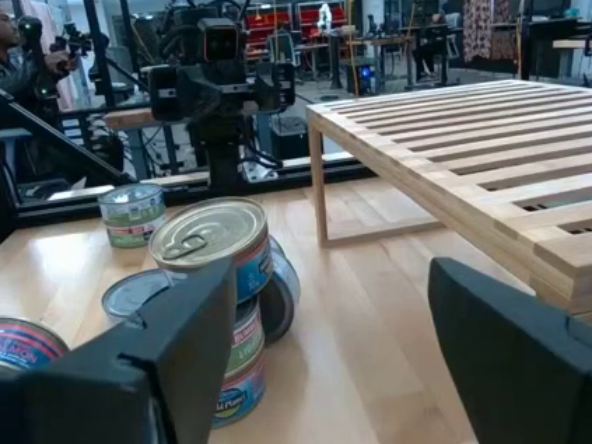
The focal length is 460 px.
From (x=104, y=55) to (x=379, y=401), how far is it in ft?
6.806

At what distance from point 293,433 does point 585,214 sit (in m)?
0.222

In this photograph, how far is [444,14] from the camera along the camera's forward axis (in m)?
4.296

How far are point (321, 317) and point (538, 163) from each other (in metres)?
0.237

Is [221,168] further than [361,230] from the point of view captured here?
Yes

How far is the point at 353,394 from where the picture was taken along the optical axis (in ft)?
1.094

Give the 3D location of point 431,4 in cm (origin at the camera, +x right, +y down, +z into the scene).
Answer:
(129.7, -207.5, 435.1)

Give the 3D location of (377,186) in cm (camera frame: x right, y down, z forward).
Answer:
(12.9, -5.6, 73.6)

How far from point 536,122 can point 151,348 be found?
336mm

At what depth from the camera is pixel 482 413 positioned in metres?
0.086

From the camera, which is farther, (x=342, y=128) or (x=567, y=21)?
(x=567, y=21)

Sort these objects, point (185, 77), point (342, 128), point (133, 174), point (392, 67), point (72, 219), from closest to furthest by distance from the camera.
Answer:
1. point (342, 128)
2. point (185, 77)
3. point (72, 219)
4. point (133, 174)
5. point (392, 67)

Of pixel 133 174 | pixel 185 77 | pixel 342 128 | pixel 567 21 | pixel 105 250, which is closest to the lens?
pixel 342 128

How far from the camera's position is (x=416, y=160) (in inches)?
10.70

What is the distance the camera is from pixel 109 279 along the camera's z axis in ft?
1.741

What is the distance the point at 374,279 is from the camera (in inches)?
18.66

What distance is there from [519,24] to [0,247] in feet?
12.391

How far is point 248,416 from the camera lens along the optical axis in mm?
323

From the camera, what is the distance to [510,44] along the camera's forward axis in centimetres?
361.6

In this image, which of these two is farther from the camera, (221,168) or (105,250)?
(221,168)

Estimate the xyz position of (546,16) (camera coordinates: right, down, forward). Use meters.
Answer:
(1.944, -1.597, 3.544)

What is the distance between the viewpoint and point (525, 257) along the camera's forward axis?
169 millimetres

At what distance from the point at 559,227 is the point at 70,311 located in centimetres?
45.7
